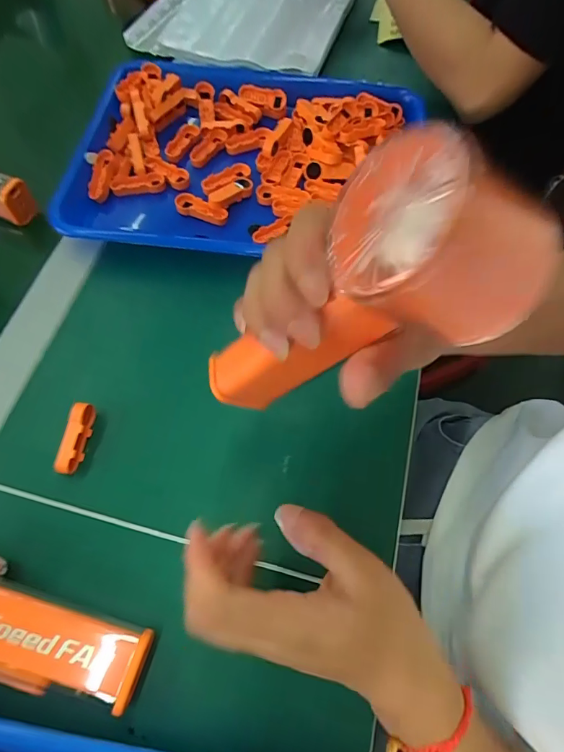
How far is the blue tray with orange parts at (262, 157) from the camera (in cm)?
40.2
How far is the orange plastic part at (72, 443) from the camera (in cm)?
30.2
